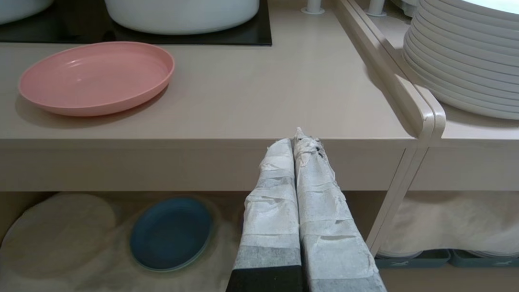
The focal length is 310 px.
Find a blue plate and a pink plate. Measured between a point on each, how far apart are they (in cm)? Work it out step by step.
Blue plate: pixel (171, 233), depth ≈ 72.7 cm
Pink plate: pixel (96, 77), depth ≈ 43.7 cm
Difference in the image plane ≈ 29.2 cm
Depth difference = 72.7 − 43.7 = 29.0 cm
Distance = √(difference in the image plane² + depth difference²) = √(29.2² + 29.0²) = 41.2 cm
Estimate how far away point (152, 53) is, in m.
0.475
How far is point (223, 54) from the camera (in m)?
0.511
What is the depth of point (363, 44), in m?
0.533
